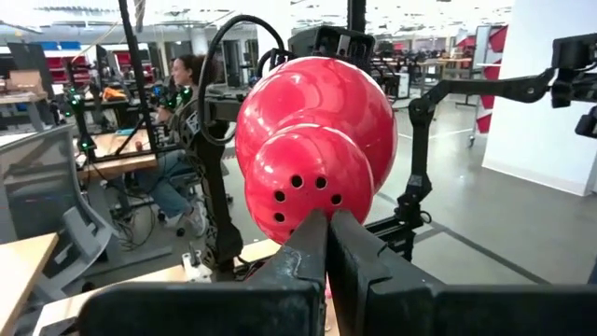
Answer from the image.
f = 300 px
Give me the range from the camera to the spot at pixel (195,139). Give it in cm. 59.6 cm.
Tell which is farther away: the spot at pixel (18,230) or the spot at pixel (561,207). The spot at pixel (561,207).
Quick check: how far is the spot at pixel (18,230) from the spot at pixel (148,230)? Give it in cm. 140.0 cm.
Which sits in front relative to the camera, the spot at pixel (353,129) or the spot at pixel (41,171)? The spot at pixel (353,129).
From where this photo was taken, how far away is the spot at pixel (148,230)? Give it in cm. 249.8 cm.
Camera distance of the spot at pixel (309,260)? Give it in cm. 6.7 cm.
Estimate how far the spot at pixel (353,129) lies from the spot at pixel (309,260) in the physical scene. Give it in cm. 8.1 cm.
